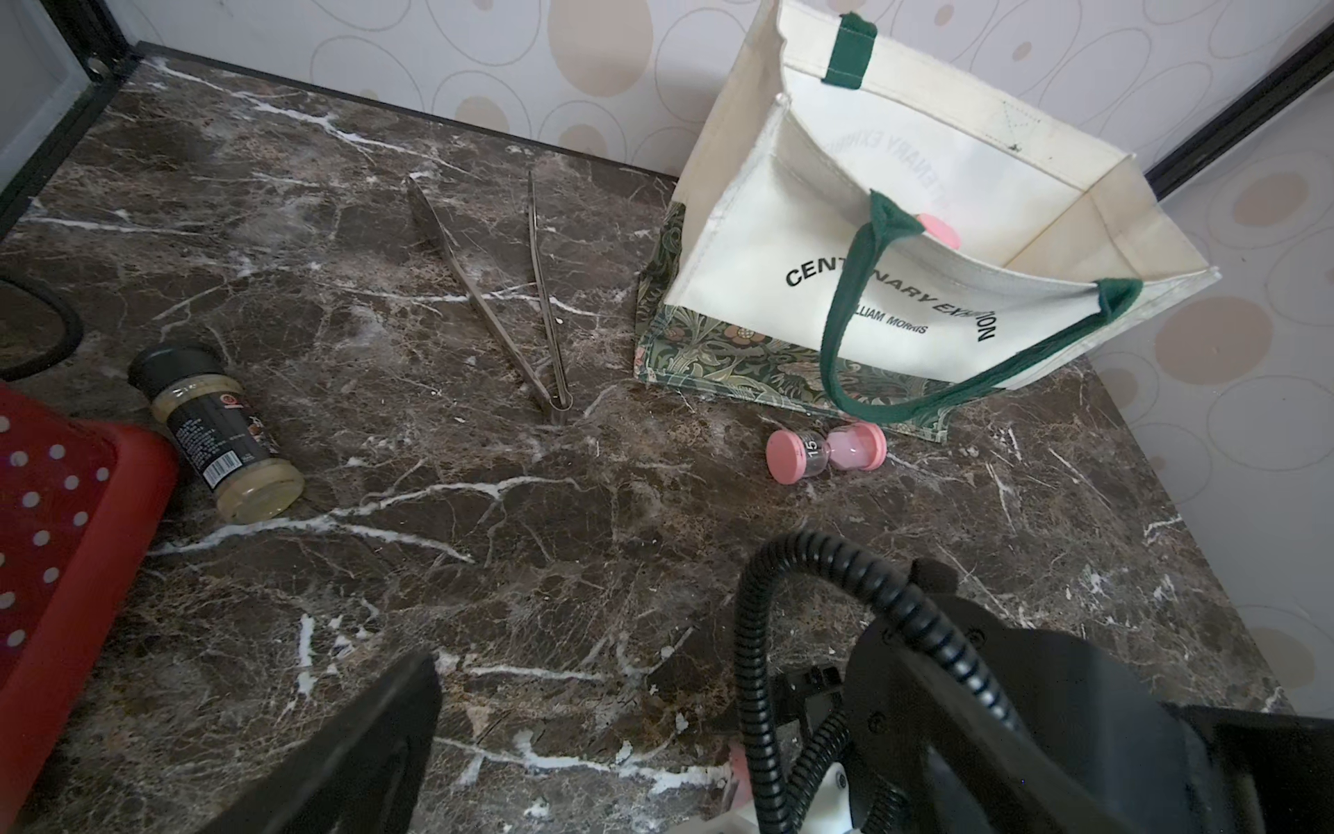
Tell me how long the spice jar at <196, 397> is, end to end.
113 millimetres
Estimate the distance that separates the spice jar at <196, 397> and the canvas bag at <794, 314>.
376 millimetres
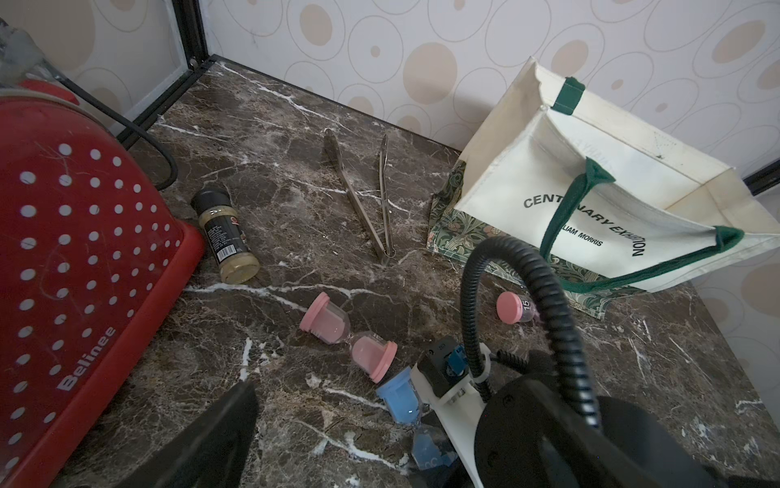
Estimate the distance that separates the spice jar at <217, 221> and the canvas bag at <578, 178>.
379 millimetres
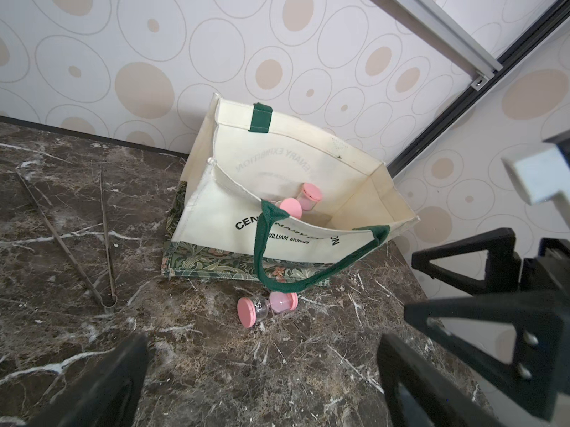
Estimate the distance that separates the canvas bag at <258, 152> and the jar at <254, 306>.
230 millimetres
